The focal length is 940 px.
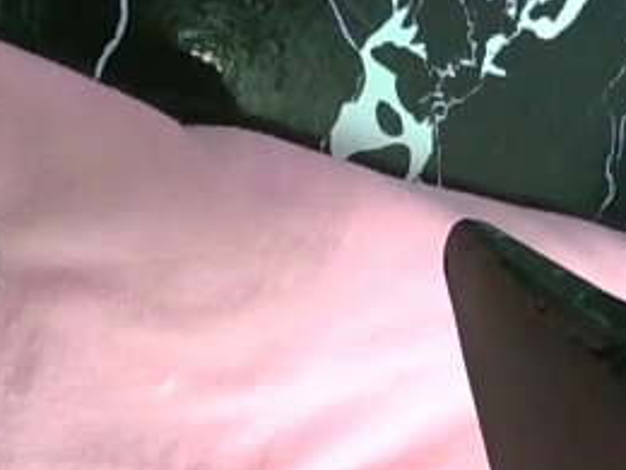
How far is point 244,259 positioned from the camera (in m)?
0.168

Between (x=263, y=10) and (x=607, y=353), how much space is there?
92mm

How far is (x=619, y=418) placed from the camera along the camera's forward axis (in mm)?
92

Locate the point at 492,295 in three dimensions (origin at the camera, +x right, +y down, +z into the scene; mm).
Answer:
(24, 8, 132)

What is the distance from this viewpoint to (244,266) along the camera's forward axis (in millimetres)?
169

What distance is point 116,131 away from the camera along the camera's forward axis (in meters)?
0.148

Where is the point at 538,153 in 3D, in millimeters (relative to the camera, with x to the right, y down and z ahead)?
(51, -19, 220)

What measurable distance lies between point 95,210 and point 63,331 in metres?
0.023

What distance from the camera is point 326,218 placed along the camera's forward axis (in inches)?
6.91

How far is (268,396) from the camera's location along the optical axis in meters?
0.189

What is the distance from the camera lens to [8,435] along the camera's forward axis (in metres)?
0.162

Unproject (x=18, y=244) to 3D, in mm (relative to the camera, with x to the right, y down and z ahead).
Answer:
(-47, 2, 146)

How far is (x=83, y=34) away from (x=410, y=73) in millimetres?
70

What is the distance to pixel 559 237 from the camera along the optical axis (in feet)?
0.744

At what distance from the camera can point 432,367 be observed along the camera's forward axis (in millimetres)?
207

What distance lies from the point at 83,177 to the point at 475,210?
9.6 centimetres
